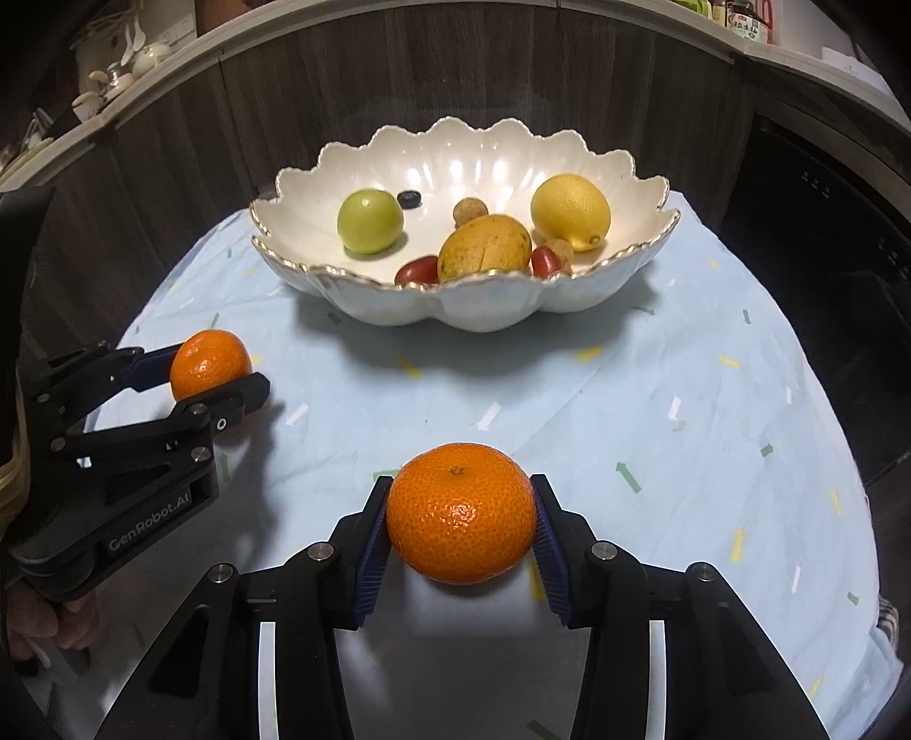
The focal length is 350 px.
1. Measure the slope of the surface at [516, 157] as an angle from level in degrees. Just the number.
49
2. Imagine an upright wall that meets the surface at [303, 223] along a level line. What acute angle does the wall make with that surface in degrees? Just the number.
35
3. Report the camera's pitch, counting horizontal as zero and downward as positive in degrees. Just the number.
51
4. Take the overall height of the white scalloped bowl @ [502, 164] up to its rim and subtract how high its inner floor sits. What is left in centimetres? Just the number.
6.0
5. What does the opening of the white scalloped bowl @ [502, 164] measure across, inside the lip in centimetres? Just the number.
27.4
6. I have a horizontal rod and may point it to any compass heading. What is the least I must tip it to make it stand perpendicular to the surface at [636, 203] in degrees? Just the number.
33
